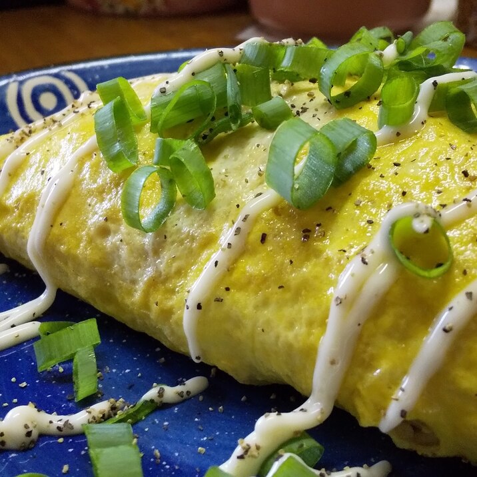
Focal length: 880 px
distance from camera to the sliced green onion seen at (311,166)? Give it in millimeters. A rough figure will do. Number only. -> 137
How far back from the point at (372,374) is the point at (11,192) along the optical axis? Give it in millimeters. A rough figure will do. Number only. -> 47
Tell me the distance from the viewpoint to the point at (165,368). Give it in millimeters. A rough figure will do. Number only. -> 157
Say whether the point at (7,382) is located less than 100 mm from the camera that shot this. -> No.
